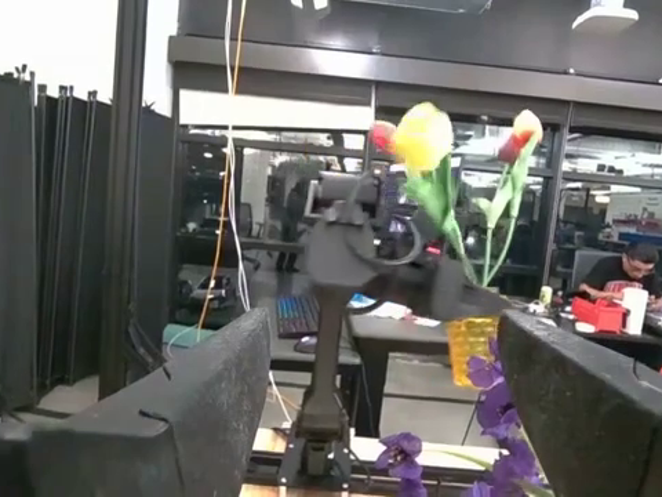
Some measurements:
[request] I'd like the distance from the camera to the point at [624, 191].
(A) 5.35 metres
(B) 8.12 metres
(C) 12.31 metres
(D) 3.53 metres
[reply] D
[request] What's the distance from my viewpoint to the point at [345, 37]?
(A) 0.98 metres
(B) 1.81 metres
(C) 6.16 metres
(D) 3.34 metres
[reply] D
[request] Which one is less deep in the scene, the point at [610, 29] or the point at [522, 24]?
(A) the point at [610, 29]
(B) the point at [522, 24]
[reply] A
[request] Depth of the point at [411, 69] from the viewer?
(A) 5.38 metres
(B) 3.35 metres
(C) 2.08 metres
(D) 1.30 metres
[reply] B
